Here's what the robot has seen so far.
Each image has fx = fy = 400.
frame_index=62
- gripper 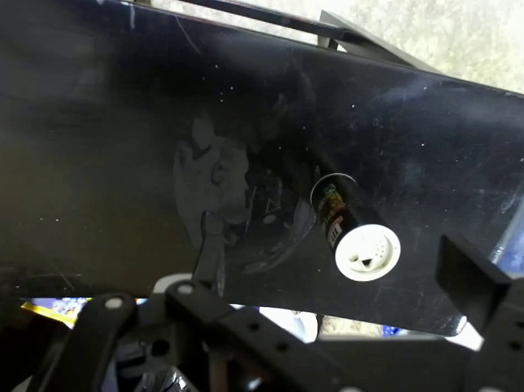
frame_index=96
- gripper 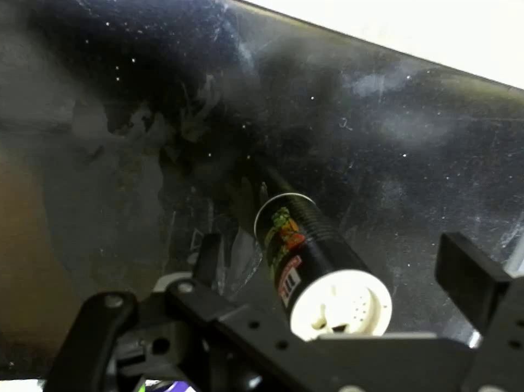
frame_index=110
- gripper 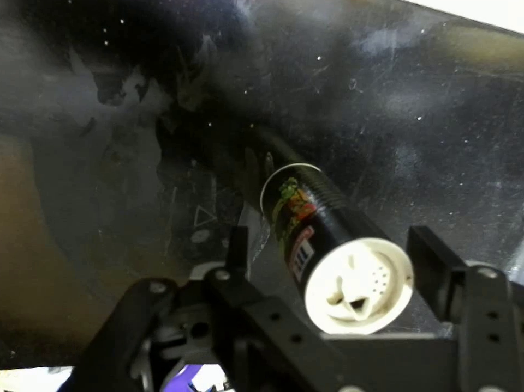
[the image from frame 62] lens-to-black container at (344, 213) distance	10.2 in
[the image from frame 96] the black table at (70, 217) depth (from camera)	7.8 in
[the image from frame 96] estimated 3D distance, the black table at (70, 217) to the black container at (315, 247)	4.8 in
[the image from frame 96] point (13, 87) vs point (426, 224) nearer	point (13, 87)
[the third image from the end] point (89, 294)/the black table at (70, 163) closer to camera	the black table at (70, 163)
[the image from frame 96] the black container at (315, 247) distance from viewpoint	6.5 in
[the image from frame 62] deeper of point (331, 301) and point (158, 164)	point (331, 301)
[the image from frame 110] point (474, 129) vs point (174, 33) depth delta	2.1 in
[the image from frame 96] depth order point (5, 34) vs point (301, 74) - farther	point (301, 74)
